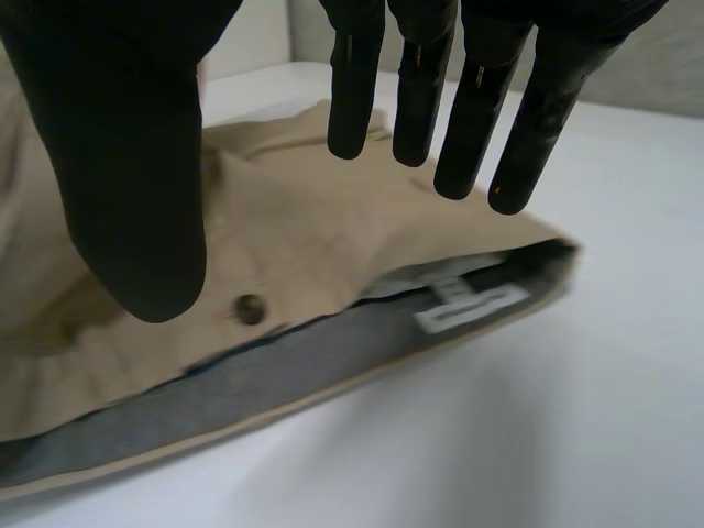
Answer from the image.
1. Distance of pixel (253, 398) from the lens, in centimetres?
21.7 centimetres
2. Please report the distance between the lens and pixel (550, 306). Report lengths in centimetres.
27.3 centimetres
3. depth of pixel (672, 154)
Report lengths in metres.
0.503 metres
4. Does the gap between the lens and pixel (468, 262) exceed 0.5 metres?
No
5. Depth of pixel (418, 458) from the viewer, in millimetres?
200 millimetres
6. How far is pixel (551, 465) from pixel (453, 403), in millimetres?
51 millimetres
